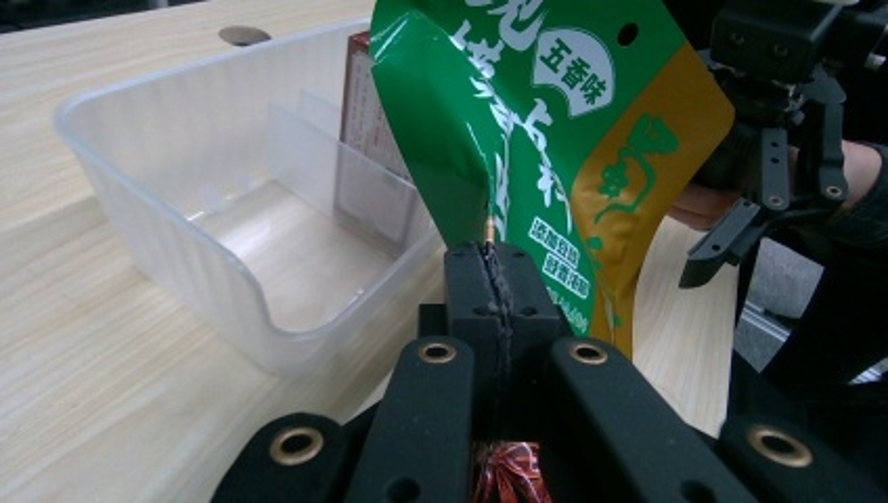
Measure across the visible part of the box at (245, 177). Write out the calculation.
Real size ≈ 17.2 cm
Endpoints: (205, 60), (311, 371)
Size in the image = √((311 − 205)² + (371 − 60)²) = 329 px
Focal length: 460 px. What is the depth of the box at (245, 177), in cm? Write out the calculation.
Depth = focal length × real size ÷ size in the image = 460 × 17.2 ÷ 329 = 24.0 cm
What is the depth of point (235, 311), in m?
0.19
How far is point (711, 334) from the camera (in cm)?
32.8
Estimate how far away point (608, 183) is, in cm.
16.3
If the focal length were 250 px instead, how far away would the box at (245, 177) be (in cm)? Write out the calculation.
Depth = focal length × real size ÷ size in the image = 250 × 17.2 ÷ 329 = 13.1 cm
